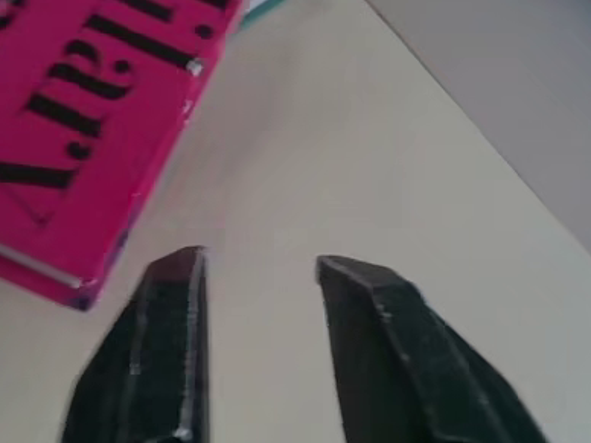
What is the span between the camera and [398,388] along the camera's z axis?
0.228ft

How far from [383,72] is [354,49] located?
1.7 centimetres

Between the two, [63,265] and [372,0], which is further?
[372,0]

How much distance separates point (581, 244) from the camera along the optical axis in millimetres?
295

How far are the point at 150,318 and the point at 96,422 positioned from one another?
0.050 ft

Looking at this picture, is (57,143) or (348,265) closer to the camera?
(348,265)

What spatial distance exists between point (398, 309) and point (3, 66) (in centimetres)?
12.7

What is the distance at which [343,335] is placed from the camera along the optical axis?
0.087m

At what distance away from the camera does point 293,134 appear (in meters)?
0.239

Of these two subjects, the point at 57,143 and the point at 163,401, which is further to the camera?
the point at 57,143

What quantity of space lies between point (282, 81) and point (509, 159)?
11.8cm

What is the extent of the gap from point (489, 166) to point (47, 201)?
0.686ft

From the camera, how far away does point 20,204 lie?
137 mm

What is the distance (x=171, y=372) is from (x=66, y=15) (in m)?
0.135

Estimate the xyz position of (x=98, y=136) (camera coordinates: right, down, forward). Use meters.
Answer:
(-0.051, -0.022, 0.152)

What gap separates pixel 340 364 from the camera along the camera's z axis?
0.291 ft

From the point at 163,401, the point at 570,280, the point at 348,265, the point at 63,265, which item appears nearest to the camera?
the point at 163,401

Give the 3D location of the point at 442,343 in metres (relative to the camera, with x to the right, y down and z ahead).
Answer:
(0.017, 0.014, 0.073)

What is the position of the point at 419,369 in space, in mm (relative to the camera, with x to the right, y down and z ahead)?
(13, 16, 69)

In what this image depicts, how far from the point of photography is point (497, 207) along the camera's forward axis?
0.279 m

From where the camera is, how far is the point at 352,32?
0.278m

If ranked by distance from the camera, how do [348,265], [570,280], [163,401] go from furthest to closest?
[570,280]
[348,265]
[163,401]

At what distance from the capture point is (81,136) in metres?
0.150
